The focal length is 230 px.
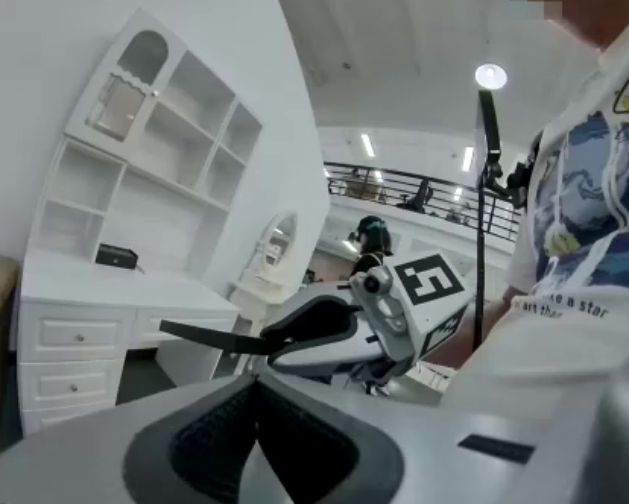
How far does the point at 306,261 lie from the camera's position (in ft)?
10.588

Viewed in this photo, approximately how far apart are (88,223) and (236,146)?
103.4 centimetres

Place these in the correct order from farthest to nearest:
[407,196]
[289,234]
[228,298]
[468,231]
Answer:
1. [407,196]
2. [468,231]
3. [289,234]
4. [228,298]

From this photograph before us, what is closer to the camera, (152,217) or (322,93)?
(152,217)

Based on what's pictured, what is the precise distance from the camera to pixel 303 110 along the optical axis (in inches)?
85.28

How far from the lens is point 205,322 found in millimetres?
988

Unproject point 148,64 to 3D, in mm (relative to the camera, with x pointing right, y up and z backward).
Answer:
(-662, 845, -665)

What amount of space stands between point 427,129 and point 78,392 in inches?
248.39

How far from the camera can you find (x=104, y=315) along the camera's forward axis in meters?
0.526

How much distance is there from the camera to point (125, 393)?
3.174 feet

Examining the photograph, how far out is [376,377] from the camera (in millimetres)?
223

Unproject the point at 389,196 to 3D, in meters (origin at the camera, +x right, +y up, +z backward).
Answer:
(1.875, 1.358, -5.685)

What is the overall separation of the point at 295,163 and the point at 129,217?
5.575ft

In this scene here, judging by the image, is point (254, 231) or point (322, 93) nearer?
point (254, 231)

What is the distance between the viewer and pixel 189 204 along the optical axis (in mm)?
1334

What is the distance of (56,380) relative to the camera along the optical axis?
0.384 metres

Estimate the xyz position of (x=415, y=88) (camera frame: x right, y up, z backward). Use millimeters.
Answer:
(2345, 3509, -4444)

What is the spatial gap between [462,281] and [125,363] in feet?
6.507

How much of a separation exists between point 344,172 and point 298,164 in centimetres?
384.6

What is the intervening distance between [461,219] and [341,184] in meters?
3.017

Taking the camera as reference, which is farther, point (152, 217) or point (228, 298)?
point (228, 298)

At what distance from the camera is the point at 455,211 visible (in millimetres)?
5230

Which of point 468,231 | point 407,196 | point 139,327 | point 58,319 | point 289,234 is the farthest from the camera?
point 407,196
